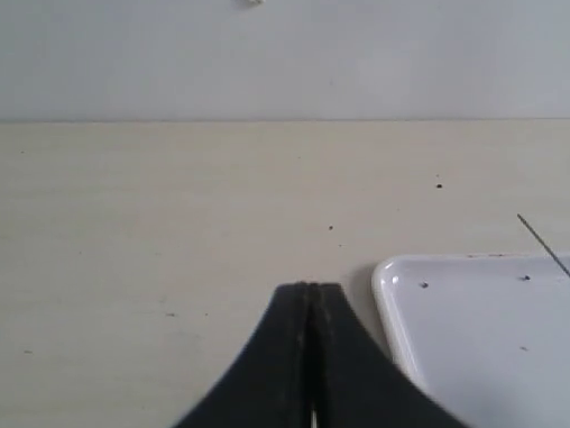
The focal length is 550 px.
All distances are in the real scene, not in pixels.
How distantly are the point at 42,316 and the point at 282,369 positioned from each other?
0.322 metres

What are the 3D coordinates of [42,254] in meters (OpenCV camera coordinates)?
(-0.172, 0.028, 0.403)

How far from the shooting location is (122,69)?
503mm

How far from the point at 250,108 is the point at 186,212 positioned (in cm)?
15.6

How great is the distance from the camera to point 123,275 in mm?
395

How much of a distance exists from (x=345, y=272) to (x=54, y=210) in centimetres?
23.0

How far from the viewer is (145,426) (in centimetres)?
31.7

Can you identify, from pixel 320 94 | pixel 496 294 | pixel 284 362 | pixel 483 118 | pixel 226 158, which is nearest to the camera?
pixel 284 362

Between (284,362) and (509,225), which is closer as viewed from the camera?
(284,362)

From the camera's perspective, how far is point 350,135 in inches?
22.31

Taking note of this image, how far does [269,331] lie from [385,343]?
0.969 ft

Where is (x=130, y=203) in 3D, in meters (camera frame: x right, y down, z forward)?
(-0.125, -0.009, 0.452)

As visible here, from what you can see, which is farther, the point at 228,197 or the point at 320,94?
the point at 320,94

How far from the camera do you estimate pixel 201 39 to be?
1.634 feet

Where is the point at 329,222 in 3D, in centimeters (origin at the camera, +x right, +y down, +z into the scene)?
(3.7, 0.7, 46.0)

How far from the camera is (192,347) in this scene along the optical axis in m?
0.357

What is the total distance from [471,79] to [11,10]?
0.440 metres

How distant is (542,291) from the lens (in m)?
0.424

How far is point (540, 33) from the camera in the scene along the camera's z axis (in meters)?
0.553

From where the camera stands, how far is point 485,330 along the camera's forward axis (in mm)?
390

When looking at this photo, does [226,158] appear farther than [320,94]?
No

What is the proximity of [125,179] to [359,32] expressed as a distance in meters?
0.257

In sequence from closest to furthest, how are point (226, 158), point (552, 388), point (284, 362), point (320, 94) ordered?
point (284, 362), point (552, 388), point (226, 158), point (320, 94)
